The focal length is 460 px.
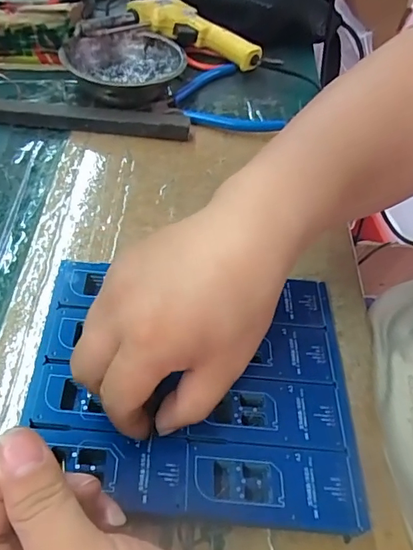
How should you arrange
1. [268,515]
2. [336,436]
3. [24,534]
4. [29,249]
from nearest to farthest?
[24,534] → [268,515] → [336,436] → [29,249]

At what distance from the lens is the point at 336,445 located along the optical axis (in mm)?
274

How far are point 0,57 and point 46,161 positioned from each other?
0.560 ft

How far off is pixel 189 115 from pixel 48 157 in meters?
0.14

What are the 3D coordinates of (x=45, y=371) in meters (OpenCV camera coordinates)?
(-0.100, 0.059, 0.274)

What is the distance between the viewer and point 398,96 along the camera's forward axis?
30.2 cm

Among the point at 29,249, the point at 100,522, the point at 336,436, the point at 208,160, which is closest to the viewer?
the point at 100,522

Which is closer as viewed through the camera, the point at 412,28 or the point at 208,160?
the point at 412,28

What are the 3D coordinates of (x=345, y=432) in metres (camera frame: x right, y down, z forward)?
(0.080, 0.093, 0.280)

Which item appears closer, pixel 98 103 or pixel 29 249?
pixel 29 249

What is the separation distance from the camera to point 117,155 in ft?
1.45

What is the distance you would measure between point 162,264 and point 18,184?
24.7cm

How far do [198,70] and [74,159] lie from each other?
20.7 centimetres

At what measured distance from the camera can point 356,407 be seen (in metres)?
0.31

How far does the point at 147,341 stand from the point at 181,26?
1.469 ft

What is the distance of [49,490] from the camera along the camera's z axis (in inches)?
6.43

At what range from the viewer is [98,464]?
0.807 feet

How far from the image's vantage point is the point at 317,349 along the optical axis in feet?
1.02

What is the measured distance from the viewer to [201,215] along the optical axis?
0.795ft

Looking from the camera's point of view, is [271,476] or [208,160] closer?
[271,476]

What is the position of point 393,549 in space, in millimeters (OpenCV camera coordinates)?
(101, 151, 262)

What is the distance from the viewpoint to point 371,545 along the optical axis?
261 mm

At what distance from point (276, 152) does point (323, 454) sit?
0.17 metres
